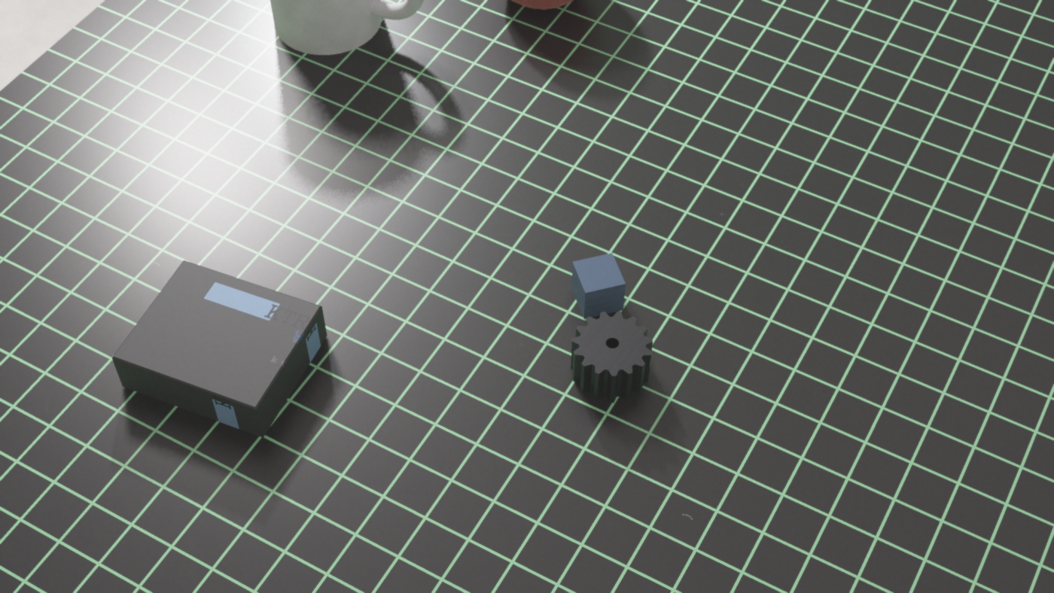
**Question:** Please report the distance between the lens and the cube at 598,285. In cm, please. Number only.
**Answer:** 75.3

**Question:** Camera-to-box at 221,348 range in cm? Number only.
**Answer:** 72.1

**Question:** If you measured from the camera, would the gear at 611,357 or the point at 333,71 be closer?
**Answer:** gear at 611,357

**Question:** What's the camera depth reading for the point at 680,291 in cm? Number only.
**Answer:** 77.9

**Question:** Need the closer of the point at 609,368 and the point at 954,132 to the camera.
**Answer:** point at 609,368

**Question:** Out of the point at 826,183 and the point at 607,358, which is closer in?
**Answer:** point at 607,358

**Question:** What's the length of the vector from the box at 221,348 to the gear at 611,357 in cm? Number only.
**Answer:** 19.7

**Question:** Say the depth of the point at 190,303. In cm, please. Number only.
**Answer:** 73.9

